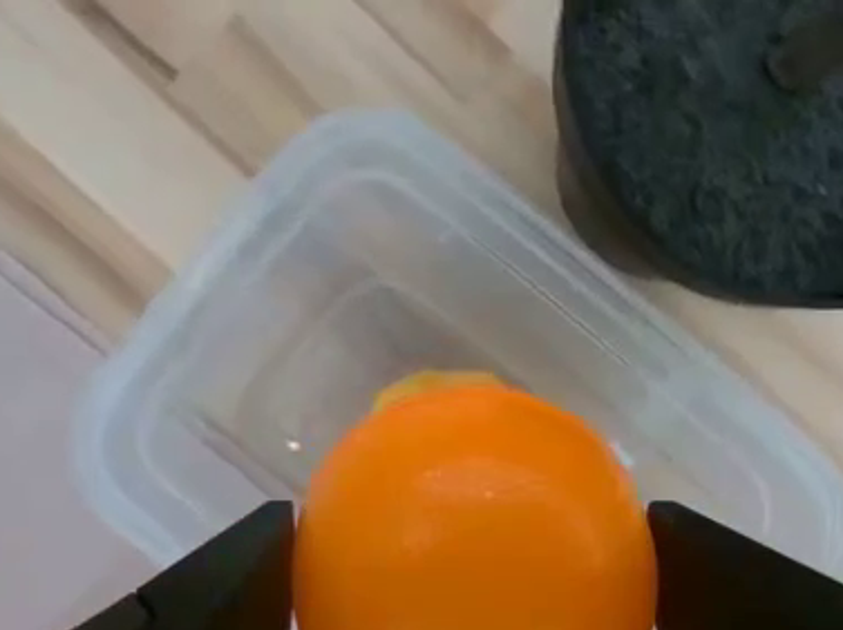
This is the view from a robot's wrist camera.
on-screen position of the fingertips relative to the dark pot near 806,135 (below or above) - Below.
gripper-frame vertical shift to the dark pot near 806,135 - 0.056 meters up.
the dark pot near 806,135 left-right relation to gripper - Right.
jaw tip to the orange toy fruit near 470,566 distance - 0.022 meters.
